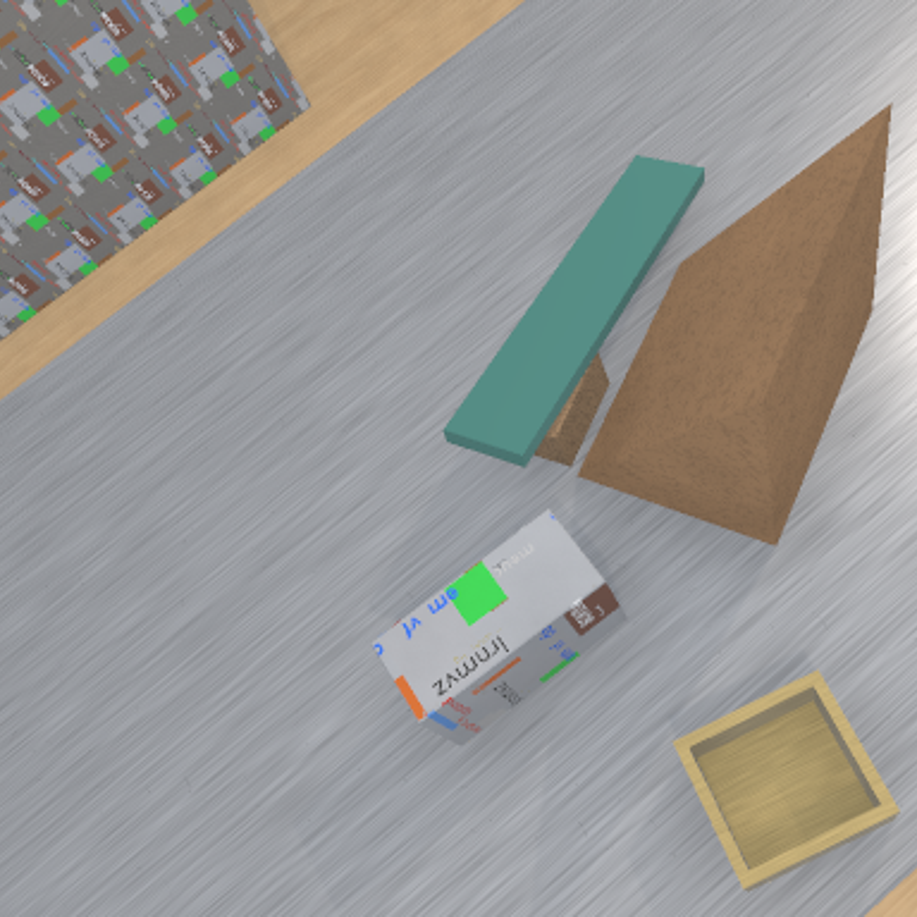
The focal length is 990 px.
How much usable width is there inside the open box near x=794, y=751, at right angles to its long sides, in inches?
2
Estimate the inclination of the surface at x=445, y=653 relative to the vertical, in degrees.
90
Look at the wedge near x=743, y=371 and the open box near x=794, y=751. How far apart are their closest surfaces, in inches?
3
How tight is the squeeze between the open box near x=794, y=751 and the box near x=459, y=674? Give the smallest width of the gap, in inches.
3
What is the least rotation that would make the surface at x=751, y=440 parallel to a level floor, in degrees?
90
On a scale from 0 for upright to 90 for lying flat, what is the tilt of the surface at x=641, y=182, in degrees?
76
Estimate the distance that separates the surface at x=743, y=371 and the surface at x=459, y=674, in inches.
8
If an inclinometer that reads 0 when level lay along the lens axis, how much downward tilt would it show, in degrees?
58
